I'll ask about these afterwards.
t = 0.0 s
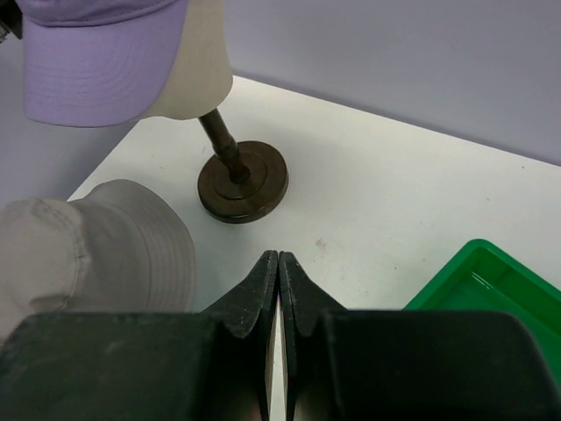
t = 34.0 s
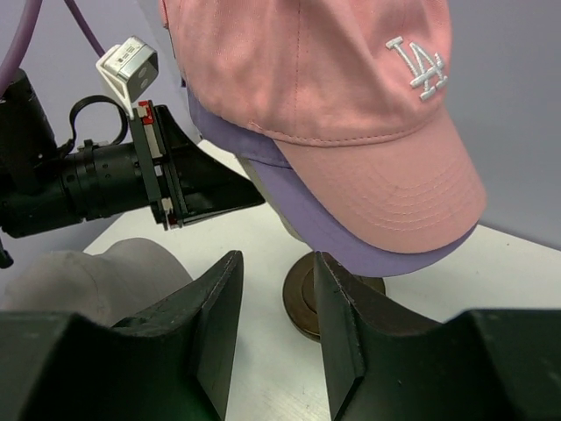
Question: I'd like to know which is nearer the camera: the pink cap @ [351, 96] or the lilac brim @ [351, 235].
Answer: pink cap

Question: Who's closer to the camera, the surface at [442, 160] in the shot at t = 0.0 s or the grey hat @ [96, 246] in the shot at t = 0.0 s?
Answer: grey hat @ [96, 246] in the shot at t = 0.0 s

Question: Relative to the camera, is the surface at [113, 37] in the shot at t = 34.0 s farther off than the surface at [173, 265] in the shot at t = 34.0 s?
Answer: Yep.

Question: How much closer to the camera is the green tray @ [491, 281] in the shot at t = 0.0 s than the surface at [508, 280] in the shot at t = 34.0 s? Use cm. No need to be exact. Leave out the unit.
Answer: 8

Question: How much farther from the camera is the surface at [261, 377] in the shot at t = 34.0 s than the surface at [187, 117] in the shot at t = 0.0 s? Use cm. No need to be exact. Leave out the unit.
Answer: 8

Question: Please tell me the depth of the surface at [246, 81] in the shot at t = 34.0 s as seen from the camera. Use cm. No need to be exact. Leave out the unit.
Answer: 18

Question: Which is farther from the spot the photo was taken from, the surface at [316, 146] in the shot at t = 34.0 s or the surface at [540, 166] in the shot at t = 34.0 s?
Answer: surface at [540, 166] in the shot at t = 34.0 s

